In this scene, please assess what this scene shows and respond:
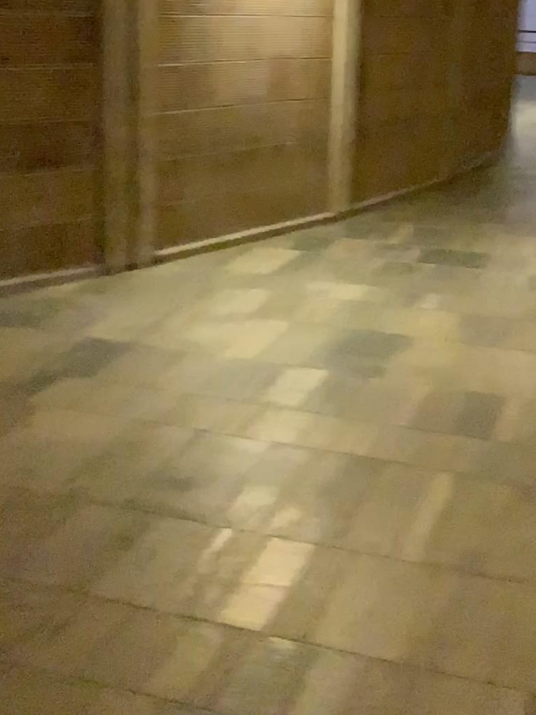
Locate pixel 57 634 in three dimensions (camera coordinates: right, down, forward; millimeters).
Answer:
(-481, 629, 2601)

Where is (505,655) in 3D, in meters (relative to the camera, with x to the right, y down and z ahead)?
(0.54, 0.67, 2.56)

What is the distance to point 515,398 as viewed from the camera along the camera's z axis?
4.16 m

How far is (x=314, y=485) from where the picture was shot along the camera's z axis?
339 centimetres

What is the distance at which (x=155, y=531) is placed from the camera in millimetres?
3091

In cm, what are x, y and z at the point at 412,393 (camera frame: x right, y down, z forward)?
(55, 13, 418)

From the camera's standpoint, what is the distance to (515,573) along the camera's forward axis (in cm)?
291

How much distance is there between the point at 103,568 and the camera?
2.90 meters

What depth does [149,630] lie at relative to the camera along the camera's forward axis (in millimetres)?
2630

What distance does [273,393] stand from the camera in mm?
4162

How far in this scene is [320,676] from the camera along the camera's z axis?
8.12 ft

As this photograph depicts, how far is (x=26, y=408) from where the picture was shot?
13.0 feet
